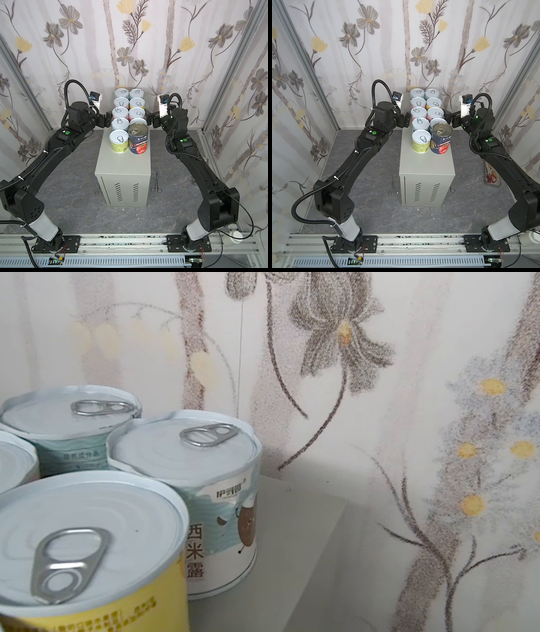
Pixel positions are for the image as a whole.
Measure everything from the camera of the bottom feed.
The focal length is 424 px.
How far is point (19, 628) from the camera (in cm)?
11.4
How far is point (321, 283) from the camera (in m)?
0.357
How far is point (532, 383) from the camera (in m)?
0.327
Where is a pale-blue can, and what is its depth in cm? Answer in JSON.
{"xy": [220, 528], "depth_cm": 19.0}
